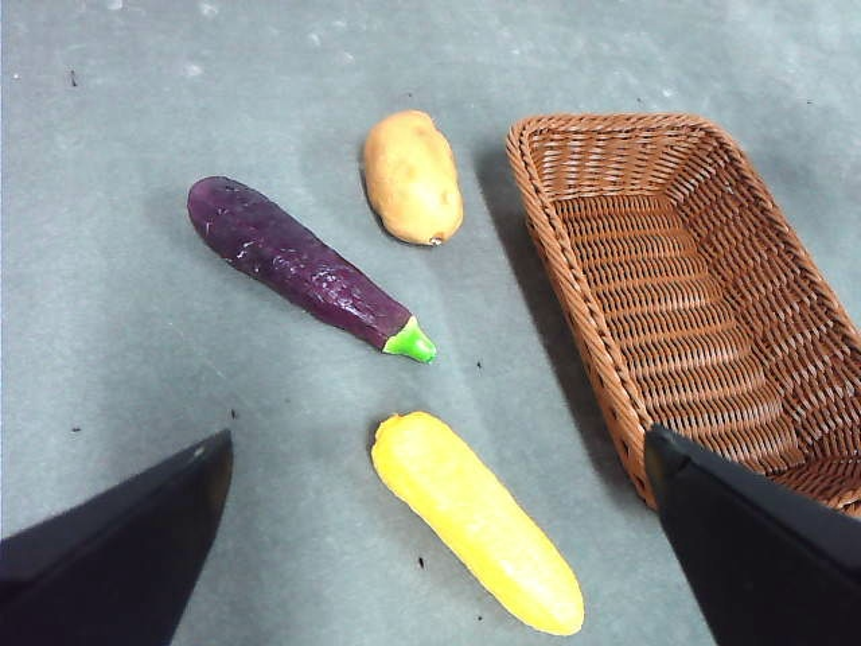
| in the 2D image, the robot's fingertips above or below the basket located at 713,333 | Below. |
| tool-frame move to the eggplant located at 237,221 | Left 5 inches, up 0 inches and forward 9 inches. |
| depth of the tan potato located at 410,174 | 15 inches. |
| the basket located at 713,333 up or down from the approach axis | Move down. |
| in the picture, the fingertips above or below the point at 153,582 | Above. |
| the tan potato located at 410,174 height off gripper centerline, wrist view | Up 1 inch. |
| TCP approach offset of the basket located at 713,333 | 11 inches. |
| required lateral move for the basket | Right. |
